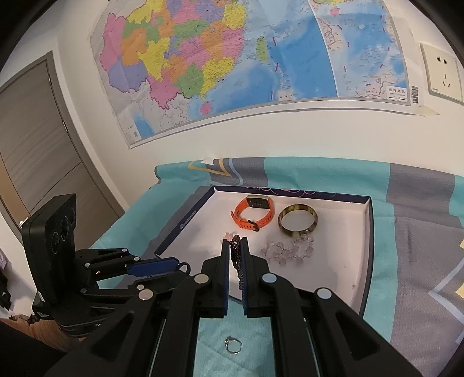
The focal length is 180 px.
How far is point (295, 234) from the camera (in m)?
0.236
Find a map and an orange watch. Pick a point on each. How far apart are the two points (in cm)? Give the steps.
Map: at (176, 63), depth ≈ 30.5 cm
Orange watch: at (252, 200), depth ≈ 30.7 cm
Gap in the image plane ≈ 35.7 cm
Depth gap = 30.7 − 30.5 = 0.2 cm
Distance = √(gap in the image plane² + depth gap²) = √(35.7² + 0.2²) = 35.7 cm
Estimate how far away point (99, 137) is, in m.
0.830
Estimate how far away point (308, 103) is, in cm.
25.0
